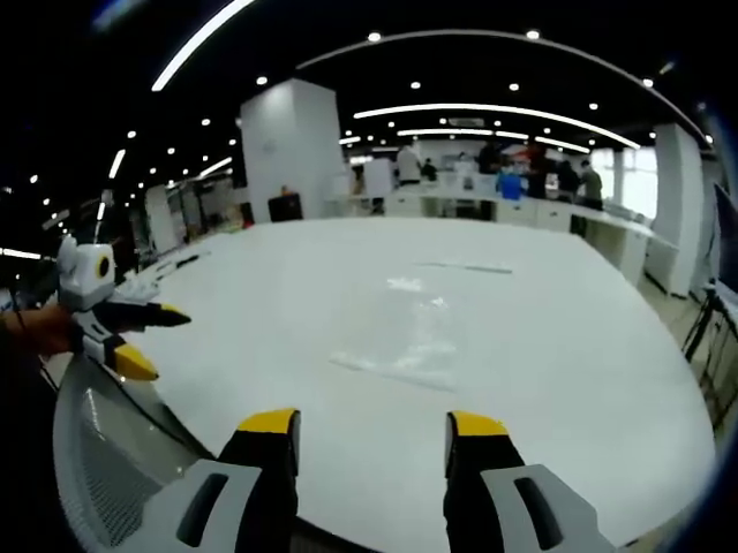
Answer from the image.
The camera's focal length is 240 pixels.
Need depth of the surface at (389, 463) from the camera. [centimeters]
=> Depth: 18.3 centimeters.
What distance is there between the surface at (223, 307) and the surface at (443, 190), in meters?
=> My estimate is 2.258 meters.
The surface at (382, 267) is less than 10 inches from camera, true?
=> no
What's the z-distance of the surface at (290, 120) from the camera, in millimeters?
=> It's about 1970 millimeters away.
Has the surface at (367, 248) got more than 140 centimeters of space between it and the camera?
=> no
